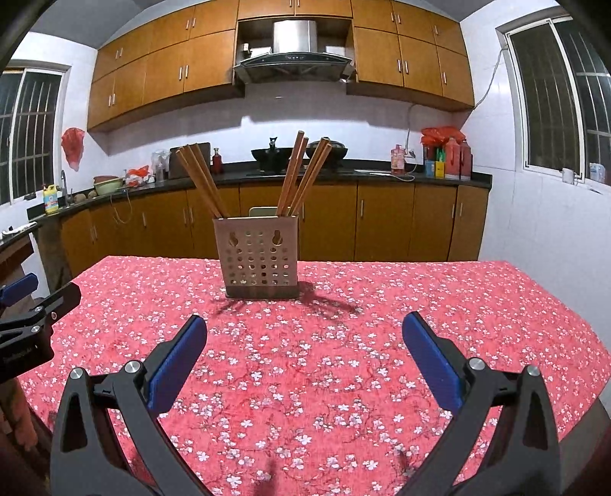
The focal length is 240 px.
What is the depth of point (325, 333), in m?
0.313
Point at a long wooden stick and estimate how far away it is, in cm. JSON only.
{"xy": [181, 152], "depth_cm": 27.0}
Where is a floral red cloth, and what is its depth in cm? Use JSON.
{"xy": [312, 386], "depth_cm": 22.6}
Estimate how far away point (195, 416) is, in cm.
17.5
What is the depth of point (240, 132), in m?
1.829
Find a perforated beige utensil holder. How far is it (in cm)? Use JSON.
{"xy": [257, 248], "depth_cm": 36.4}
